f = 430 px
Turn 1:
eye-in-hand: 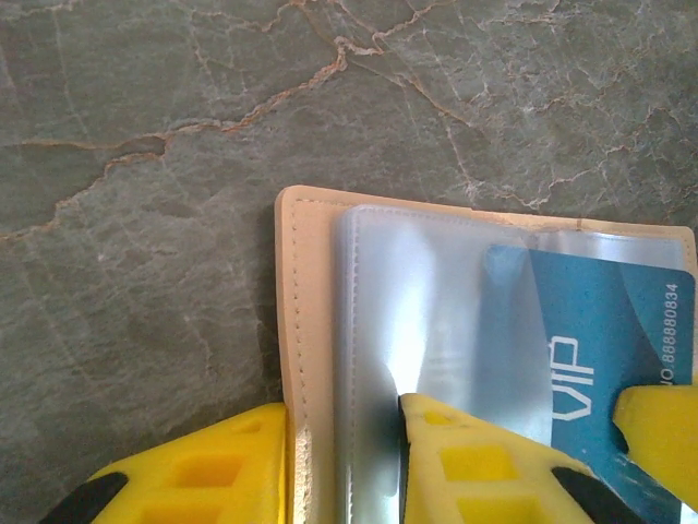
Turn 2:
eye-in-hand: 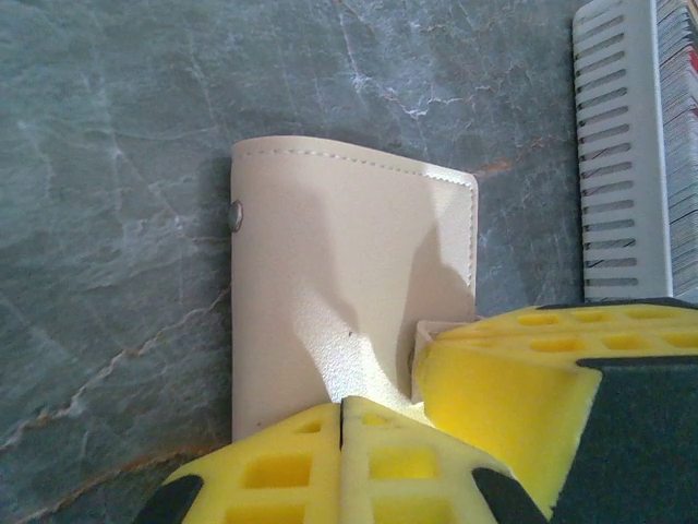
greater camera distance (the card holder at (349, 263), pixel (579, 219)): Pixel (579, 219).
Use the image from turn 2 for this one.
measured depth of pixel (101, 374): 78 millimetres.
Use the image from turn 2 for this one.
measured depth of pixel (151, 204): 86 millimetres.
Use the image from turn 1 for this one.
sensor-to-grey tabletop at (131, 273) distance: 86 millimetres.
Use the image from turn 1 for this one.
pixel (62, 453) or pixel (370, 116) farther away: Pixel (370, 116).
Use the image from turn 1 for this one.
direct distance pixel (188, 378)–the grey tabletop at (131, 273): 24 millimetres.
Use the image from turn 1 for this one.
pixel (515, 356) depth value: 112 millimetres.
